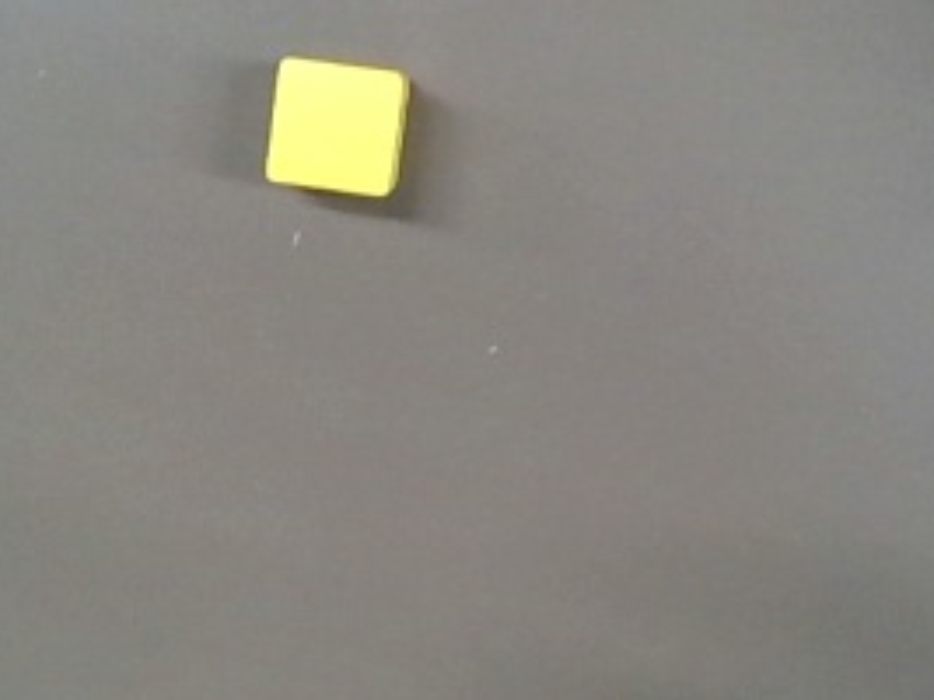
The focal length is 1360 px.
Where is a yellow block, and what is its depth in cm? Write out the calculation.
Location: (337, 117)
Endpoints: (329, 191), (345, 63)
Span in the image = sqrt((345 - 329)^2 + (191 - 63)^2) = 129 px
Actual span ≈ 5.1 cm
Distance from the camera = focal length * actual span / span in the image = 1360 * 5.1 / 129 = 53.8 cm
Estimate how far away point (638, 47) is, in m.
0.576
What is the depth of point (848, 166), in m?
0.580
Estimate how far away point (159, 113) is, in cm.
58.6
